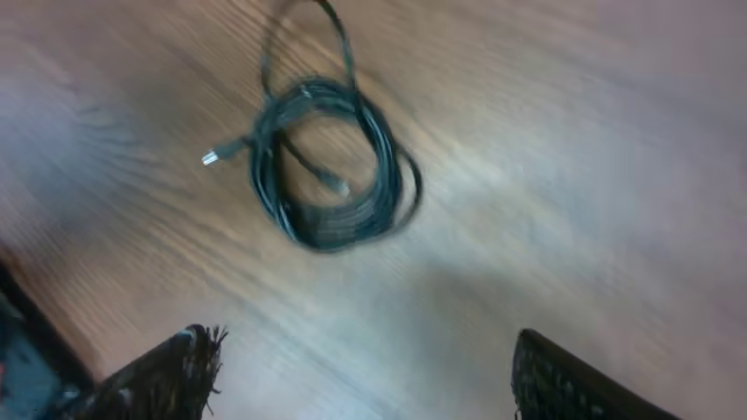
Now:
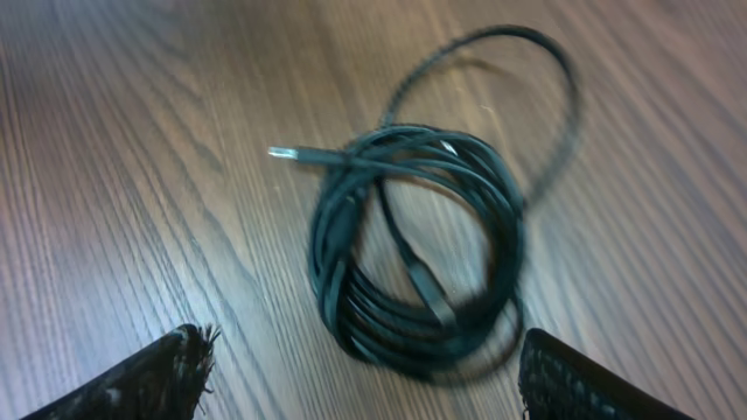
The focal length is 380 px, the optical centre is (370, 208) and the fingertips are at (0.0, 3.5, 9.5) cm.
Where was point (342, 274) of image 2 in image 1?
[291, 210]
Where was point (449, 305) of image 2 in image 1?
[367, 191]
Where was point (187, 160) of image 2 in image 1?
[173, 203]
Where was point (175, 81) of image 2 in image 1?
[140, 160]
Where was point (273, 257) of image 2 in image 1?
[252, 226]
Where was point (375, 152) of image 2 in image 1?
[268, 122]
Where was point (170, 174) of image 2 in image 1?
[169, 216]
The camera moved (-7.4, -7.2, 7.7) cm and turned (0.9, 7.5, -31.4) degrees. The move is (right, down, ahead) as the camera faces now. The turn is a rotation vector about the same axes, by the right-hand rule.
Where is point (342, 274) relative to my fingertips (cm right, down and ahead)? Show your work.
Same point in image 1: (291, 210)
Lens distortion: small
Corrected for the turn = (291, 210) rotated by (-0.9, -7.5, 31.4) degrees = (249, 159)
Shift in y = 159 - 274 = -115 px
Pixels from centre = 159 - 208 = -49 px
Depth = (focal length · move down - pixels from centre · move ahead) / shift = (380 · (-7.2) - (-49) · 7.7) / (-115) = (-2736 - (-377.3)) / (-115) = -2358.7 / (-115) = 20.5 cm
Right of the camera = (x - centre x) · depth / focal length = (342 - 370) · 20.5 / 380 = -1.5 cm
Down from the camera = (y - centre y) · depth / focal length = (274 - 208) · 20.5 / 380 = 3.6 cm
From the fingertips = (right, down, depth) - fingertips = (-1.5, 3.6, 20.5) - (0.0, 3.5, 9.5) = (-1.5, 0.1, 11.0) cm
Between the fingers? no
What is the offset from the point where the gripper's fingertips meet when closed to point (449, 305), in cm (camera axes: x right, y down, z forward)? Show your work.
Same point in image 1: (367, 191)
Lens distortion: small
Corrected for the turn = (367, 191) rotated by (-0.9, -7.5, 31.4) degrees = (327, 184)
Shift in x = 327 - 449 = -122 px
Pixels from centre = 327 - 370 = -43 px
Depth = (focal length · move right - pixels from centre · move ahead) / shift = (380 · (-7.4) - (-43) · 7.7) / (-122) = (-2812 - (-331.1)) / (-122) = -2480.9 / (-122) = 20.3 cm
Right of the camera = (x - centre x) · depth / focal length = (449 - 370) · 20.3 / 380 = 4.2 cm
Down from the camera = (y - centre y) · depth / focal length = (305 - 208) · 20.3 / 380 = 5.2 cm
From the fingertips = (right, down, depth) - fingertips = (4.2, 5.2, 20.3) - (0.0, 3.5, 9.5) = (4.2, 1.7, 10.8) cm
Between the fingers? no
